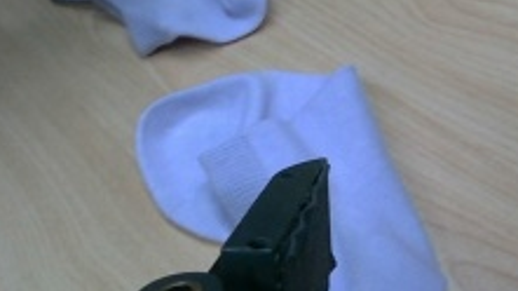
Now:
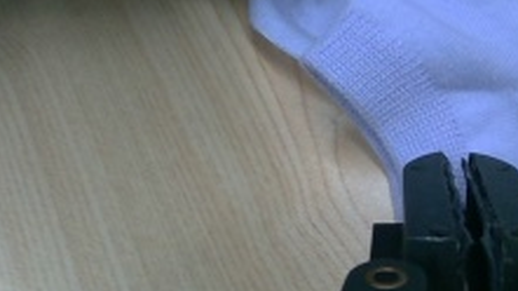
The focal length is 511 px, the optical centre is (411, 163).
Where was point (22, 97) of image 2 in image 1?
out of view
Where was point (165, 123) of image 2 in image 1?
[0, 36]
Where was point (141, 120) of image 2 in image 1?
out of view
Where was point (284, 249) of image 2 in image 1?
[68, 64]
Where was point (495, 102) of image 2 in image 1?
out of view
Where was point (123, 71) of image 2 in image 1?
out of view
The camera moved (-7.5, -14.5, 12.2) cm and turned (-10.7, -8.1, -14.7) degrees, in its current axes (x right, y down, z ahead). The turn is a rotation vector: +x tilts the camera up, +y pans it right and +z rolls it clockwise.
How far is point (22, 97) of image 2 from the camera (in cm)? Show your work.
Match in image 1: out of view, so can't triangulate
Depth ≈ 14.0 cm
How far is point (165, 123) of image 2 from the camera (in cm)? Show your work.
Match in image 1: (0, 36)
Lens distortion: too large to triangulate
Depth ≈ 13.4 cm
